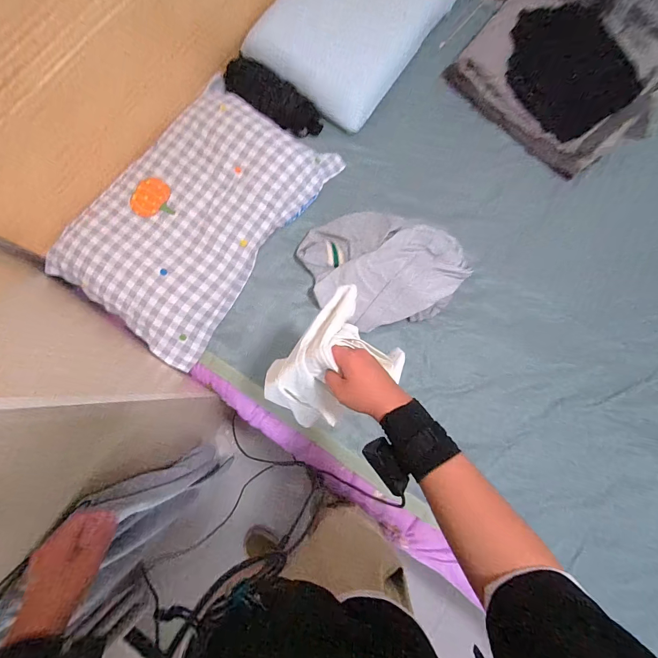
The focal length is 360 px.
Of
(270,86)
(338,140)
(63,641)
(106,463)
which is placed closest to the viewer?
(63,641)

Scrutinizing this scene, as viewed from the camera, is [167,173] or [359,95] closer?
[167,173]

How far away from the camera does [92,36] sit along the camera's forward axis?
2.340ft

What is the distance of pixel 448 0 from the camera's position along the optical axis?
109.3cm

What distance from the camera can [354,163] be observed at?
42.89 inches

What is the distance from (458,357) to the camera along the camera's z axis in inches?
41.42

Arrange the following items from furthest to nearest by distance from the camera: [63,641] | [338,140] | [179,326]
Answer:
1. [338,140]
2. [179,326]
3. [63,641]

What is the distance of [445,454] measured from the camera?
1.467 ft

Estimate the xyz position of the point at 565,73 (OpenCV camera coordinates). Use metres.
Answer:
(0.675, -0.733, 1.016)

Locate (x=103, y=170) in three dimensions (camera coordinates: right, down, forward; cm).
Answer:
(-57.8, -40.9, 90.0)

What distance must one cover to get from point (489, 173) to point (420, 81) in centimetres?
37.5

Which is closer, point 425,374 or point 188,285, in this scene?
point 188,285

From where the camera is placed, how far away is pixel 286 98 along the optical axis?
99.9 cm

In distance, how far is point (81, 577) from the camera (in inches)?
17.16

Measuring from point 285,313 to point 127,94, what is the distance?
2.145ft

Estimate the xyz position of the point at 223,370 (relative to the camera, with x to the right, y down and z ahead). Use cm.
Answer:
(-27.8, 10.7, 94.4)

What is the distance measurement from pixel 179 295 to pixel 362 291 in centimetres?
45.8

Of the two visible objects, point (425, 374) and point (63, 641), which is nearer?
point (63, 641)

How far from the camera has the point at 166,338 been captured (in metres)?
0.879

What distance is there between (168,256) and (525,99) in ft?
3.762

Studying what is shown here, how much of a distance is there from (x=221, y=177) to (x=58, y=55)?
38.3 cm

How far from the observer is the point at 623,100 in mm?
995

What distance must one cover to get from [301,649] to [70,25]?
110.5cm
